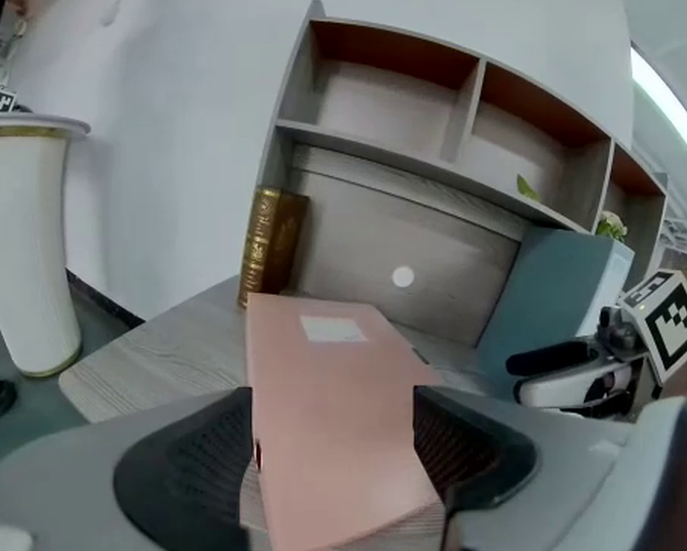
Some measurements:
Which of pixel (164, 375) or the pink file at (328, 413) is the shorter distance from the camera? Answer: pink file at (328, 413)
